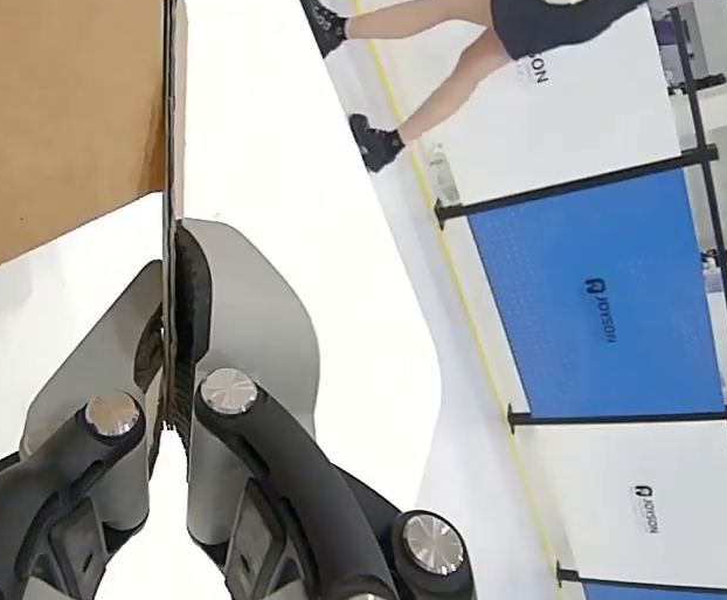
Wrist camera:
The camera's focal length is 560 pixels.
what depth is the spot at pixel (447, 165) at
Give it in m.
3.19 m
From this vantage point, how far off is the spot at pixel (551, 366)? Give it in m.
3.58 m
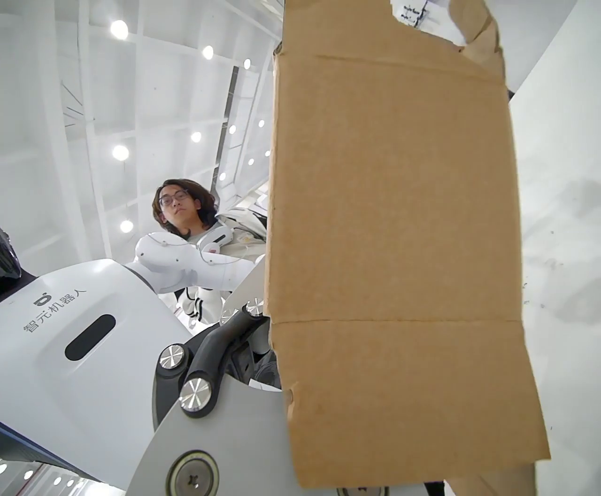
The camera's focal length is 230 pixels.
what depth is the spot at pixel (335, 344) at
Give it in m.
0.06 m
From this vantage point, how far off is the spot at pixel (450, 188)? Give it in m.
0.07 m
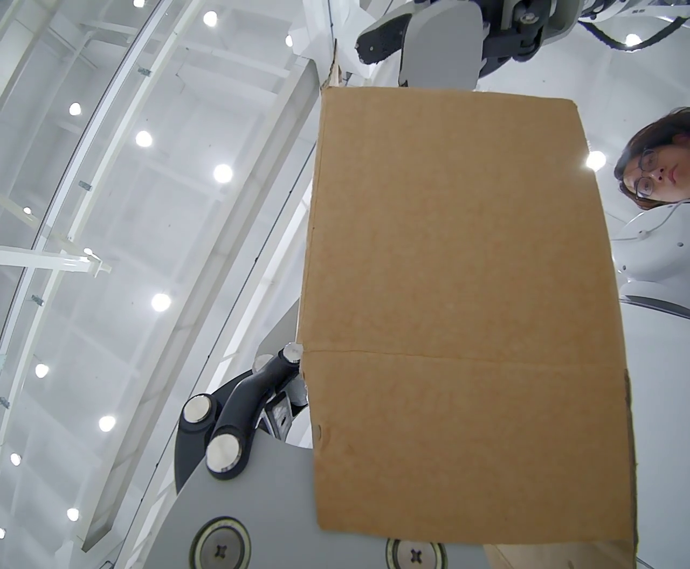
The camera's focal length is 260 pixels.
what depth is the spot at pixel (536, 276) at
Give it in m.
0.06 m
From this vantage point, how far off is the spot at pixel (537, 272)? Give it in m.
0.06 m
